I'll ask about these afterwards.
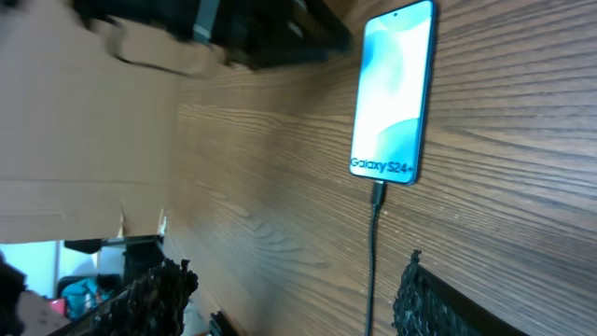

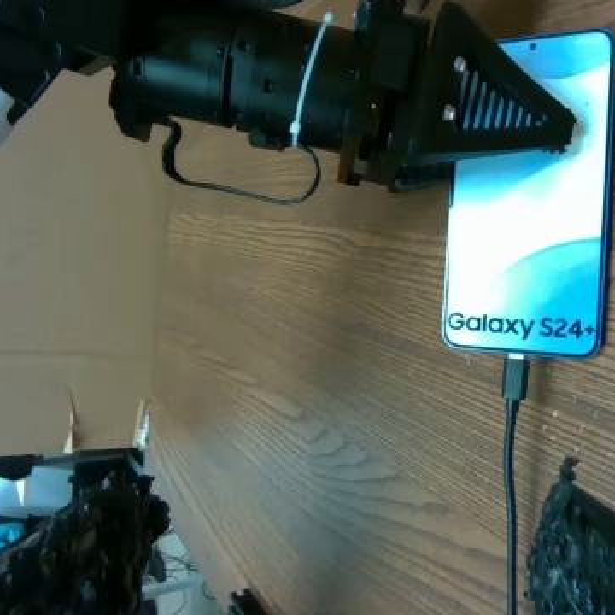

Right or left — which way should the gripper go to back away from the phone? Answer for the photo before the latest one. left
